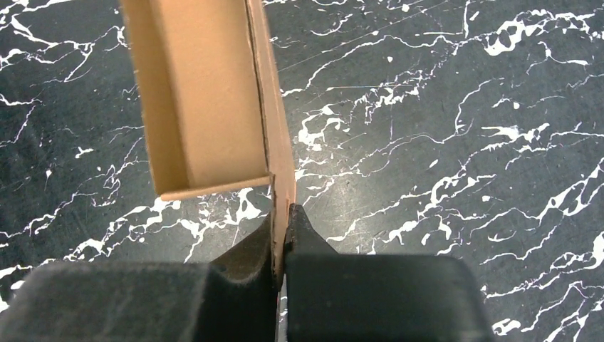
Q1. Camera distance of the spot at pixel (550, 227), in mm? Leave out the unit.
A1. 287

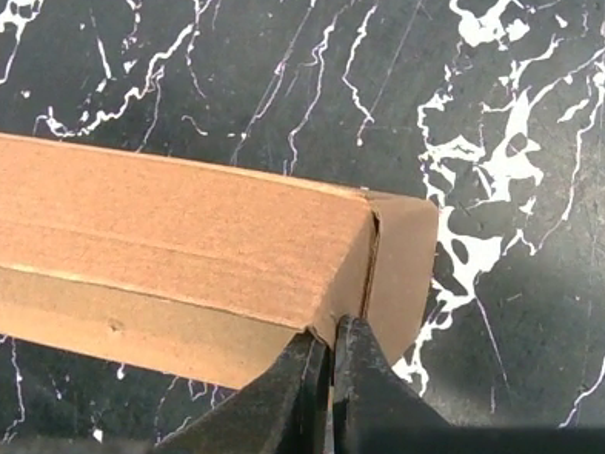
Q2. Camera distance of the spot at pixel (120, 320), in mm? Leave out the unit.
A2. 193

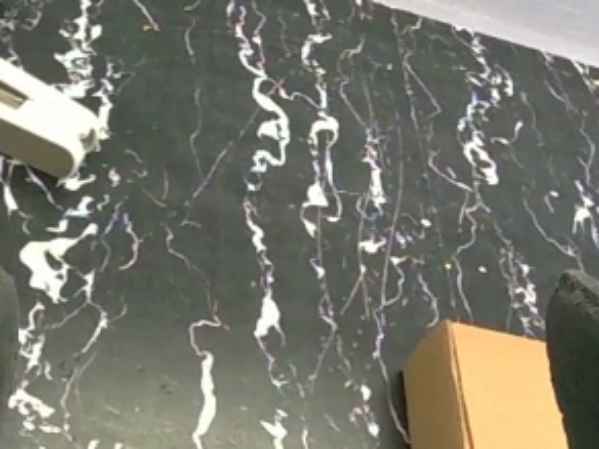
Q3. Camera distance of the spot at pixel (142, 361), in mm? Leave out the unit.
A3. 456

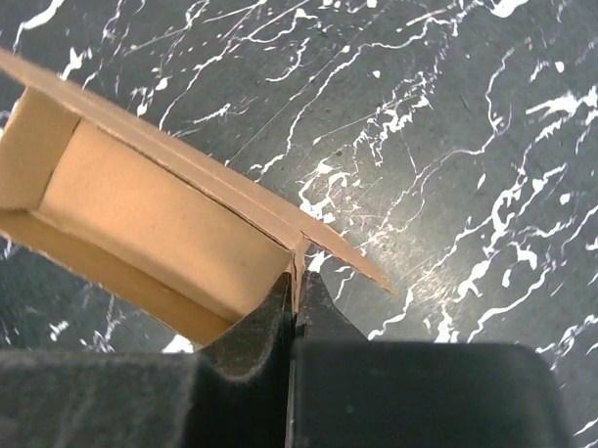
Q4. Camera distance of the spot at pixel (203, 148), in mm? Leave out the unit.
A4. 295

